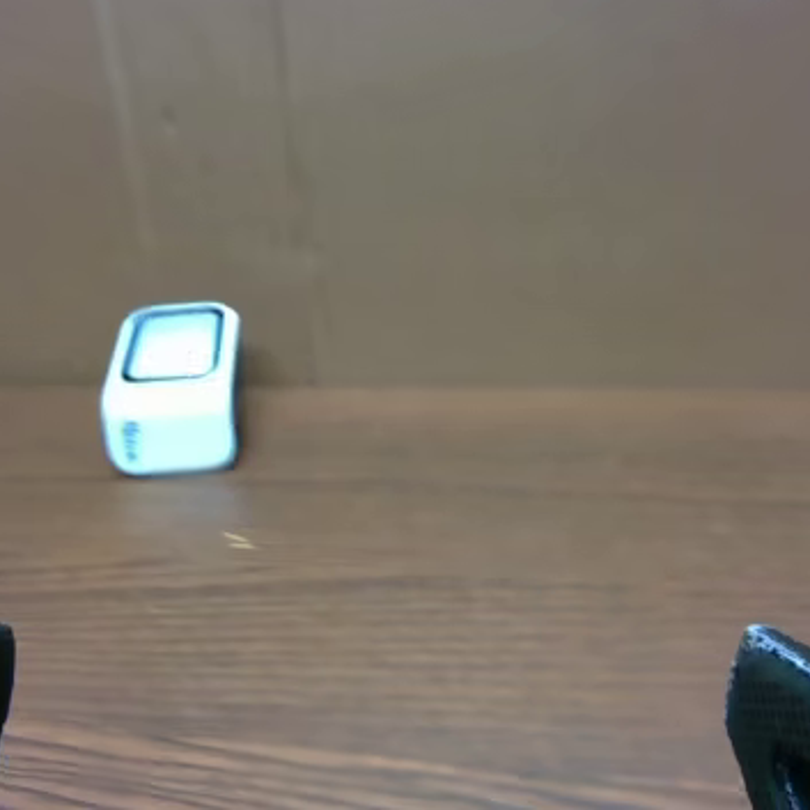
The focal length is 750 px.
**Question:** 50 mm: is the scanner wider than that? Write 1 for yes and 0 for no.
**Answer:** 1

